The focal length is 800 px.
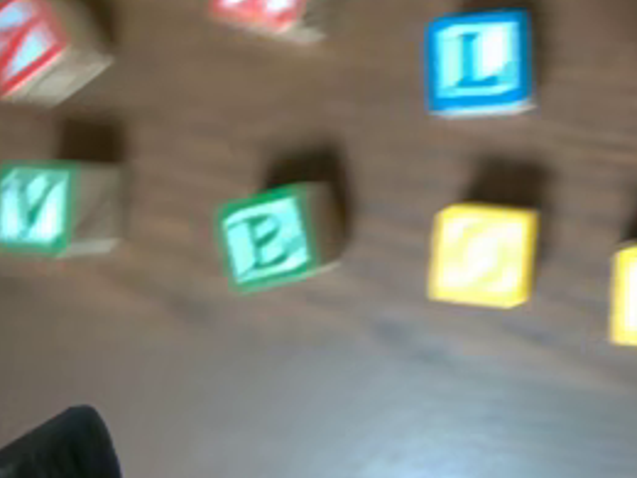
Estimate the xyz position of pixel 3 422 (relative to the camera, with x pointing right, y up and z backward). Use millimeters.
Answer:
(-119, -71, -353)

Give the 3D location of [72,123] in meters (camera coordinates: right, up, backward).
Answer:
(-0.093, 0.046, -0.335)

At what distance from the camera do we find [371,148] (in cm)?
29.4

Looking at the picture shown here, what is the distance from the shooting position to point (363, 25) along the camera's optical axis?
29.2cm

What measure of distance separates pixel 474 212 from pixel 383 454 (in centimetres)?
10.2

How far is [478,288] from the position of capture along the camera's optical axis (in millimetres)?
254

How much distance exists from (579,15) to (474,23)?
4.6 cm

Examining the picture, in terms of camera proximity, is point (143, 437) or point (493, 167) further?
point (143, 437)

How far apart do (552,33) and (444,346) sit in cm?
12.0

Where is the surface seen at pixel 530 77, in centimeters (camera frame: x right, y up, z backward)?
(6.9, 5.2, -24.9)

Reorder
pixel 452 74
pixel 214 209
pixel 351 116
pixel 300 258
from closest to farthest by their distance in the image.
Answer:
pixel 452 74
pixel 300 258
pixel 351 116
pixel 214 209

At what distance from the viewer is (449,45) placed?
0.252 metres

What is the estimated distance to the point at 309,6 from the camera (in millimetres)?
277

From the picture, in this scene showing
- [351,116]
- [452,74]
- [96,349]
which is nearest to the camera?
[452,74]

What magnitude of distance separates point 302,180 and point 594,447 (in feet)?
0.469

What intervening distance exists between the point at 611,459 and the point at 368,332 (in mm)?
98

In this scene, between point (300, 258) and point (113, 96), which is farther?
point (113, 96)

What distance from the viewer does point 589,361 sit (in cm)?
27.2

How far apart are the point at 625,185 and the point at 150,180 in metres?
0.180

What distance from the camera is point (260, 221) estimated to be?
278 mm

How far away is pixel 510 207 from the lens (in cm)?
27.8

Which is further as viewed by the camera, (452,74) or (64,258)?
(64,258)

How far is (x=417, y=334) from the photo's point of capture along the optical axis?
29.3 cm
